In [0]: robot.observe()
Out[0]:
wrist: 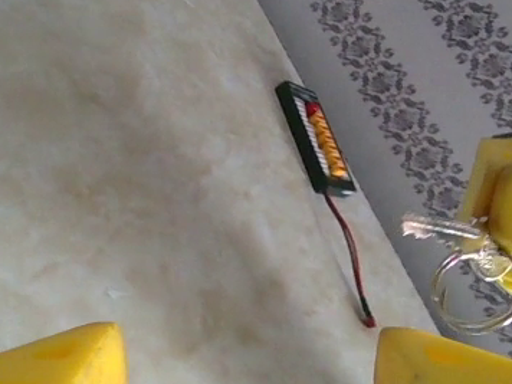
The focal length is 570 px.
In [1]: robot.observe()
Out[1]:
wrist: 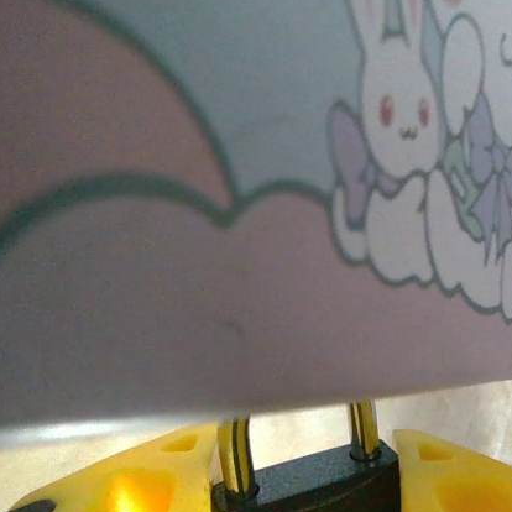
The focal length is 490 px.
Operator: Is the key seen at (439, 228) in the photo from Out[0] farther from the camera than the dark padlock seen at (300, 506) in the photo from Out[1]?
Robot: yes
